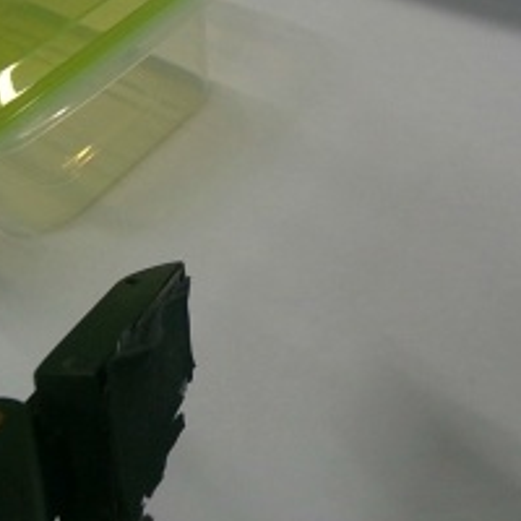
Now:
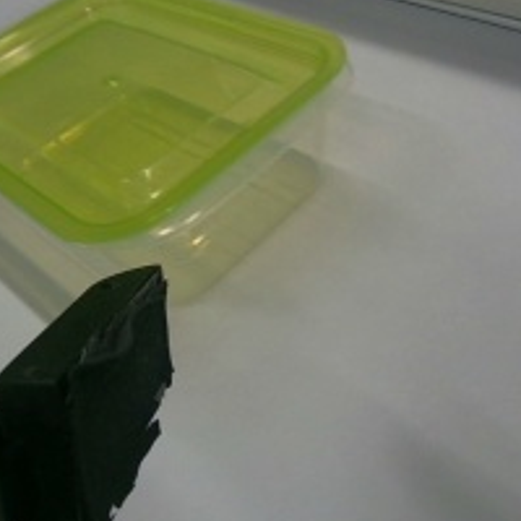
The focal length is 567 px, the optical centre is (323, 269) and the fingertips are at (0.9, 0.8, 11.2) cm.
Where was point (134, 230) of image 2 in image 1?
out of view
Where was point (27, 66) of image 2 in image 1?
out of view
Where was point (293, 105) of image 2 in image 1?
[156, 7]
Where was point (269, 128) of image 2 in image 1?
[128, 33]
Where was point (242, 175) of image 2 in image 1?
[98, 84]
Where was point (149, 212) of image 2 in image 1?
out of view
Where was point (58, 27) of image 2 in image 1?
out of view
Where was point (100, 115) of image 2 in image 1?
out of view
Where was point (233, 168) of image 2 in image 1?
[87, 75]
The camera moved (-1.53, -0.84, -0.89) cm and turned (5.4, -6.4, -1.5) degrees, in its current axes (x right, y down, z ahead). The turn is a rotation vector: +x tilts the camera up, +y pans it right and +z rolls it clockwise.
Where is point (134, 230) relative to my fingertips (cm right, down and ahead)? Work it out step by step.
Match in image 1: out of view, so can't triangulate
Depth by eye: about 14.6 cm
Right of the camera = (x - centre x) * depth / focal length = (134 - 323) * 14.6 / 567 = -4.9 cm
Down from the camera = (y - centre y) * depth / focal length = (230 - 269) * 14.6 / 567 = -1.0 cm
From the fingertips = (right, down, depth) - fingertips = (-4.9, -1.0, 14.6) - (0.9, 0.8, 11.2) = (-5.8, -1.8, 3.4) cm
If I closed now, would that point be between the fingertips? no
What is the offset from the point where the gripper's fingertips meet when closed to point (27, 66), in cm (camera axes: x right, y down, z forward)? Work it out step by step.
Match in image 1: out of view, so can't triangulate
Depth by eye: about 23.4 cm
Right of the camera = (x - centre x) * depth / focal length = (27 - 323) * 23.4 / 567 = -12.2 cm
Down from the camera = (y - centre y) * depth / focal length = (66 - 269) * 23.4 / 567 = -8.4 cm
From the fingertips = (right, down, depth) - fingertips = (-12.2, -8.4, 23.4) - (0.9, 0.8, 11.2) = (-13.1, -9.2, 12.2) cm
If I closed now, would that point be between the fingertips? no
